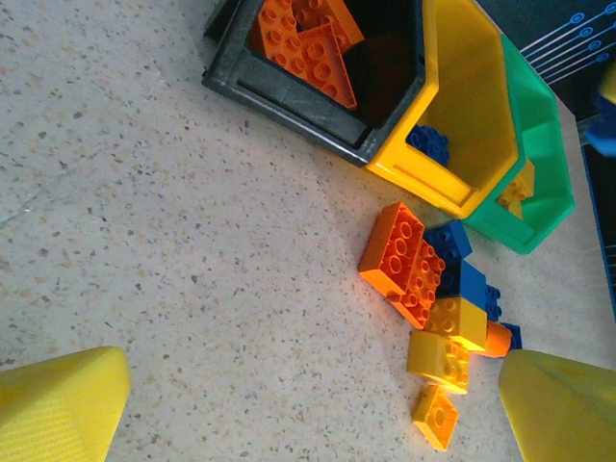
If the blue brick at (463, 279) and the orange brick at (321, 55) were accidentally swapped, on which side of the orange brick at (321, 55) would the blue brick at (463, 279) then be, left or right?
left
Ranking the objects by how close they appear to the image's bottom edge, closest first, does the blue brick at (463, 279) rank above the orange brick at (321, 55)?
yes
If a printed copy of the photo were rotated by 180 degrees once, where would the orange lego at (435, 414) be, right or left?
left
If the blue brick at (463, 279) were moved slightly leftward in the frame, would it get farther from the orange brick at (321, 55) in the image?
no
Sorting detections by x descending, would the orange lego at (435, 414) come after or before an object sitting exactly at the image centre?
before
